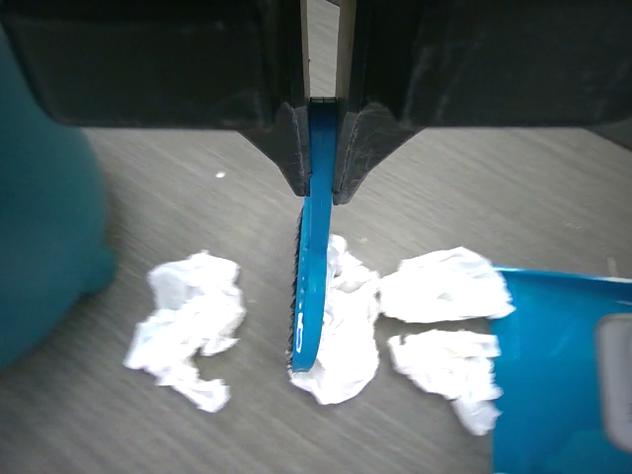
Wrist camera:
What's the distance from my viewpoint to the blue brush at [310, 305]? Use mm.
157 mm.
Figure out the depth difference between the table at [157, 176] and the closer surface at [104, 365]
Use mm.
45 mm.
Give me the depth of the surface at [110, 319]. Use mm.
246 mm.
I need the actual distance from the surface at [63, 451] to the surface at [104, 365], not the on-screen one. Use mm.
49 mm.
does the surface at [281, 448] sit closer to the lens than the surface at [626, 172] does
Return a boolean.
True
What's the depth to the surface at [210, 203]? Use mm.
274 mm.
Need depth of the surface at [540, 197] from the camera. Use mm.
275 mm.
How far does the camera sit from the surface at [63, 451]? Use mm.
220 mm.
